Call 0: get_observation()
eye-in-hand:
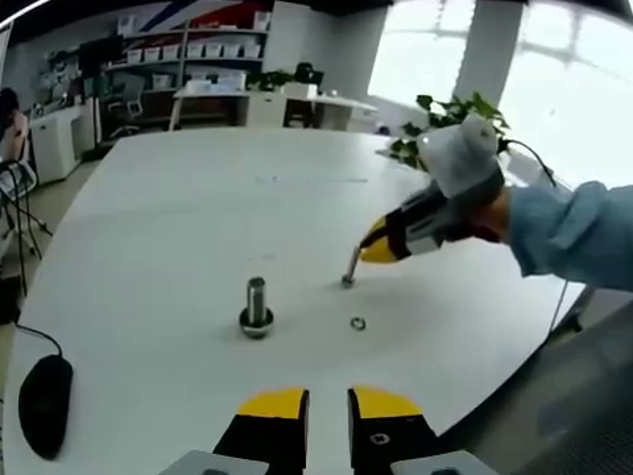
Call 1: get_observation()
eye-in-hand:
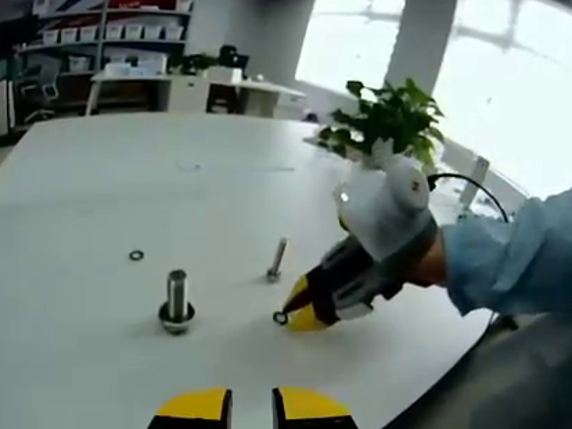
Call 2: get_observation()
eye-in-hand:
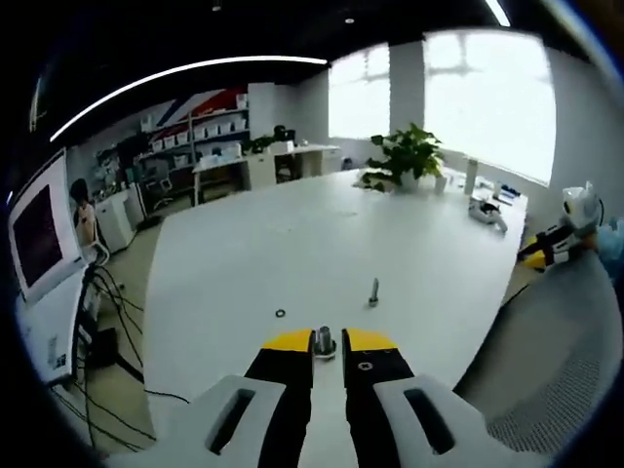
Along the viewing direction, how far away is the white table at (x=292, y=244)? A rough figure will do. 0.6 m
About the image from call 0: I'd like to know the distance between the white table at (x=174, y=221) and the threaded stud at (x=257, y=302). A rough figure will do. 0.3 m
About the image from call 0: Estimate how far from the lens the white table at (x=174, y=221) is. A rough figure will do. 0.4 m
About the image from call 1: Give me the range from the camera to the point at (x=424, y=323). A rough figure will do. 0.4 m
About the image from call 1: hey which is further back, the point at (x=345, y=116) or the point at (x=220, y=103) The point at (x=220, y=103)
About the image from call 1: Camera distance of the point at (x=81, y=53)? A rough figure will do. 3.5 m
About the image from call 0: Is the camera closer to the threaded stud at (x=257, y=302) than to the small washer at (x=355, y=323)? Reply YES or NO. YES
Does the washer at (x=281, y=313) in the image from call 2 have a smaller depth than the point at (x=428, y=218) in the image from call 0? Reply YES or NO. NO
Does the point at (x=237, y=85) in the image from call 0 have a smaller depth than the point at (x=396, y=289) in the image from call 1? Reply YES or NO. NO
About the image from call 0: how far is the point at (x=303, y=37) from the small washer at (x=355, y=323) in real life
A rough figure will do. 5.6 m
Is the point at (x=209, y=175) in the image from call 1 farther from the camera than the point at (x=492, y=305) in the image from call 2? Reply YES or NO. YES
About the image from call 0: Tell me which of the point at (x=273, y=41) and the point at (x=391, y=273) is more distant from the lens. The point at (x=273, y=41)
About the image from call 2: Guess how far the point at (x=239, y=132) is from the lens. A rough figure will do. 4.3 m
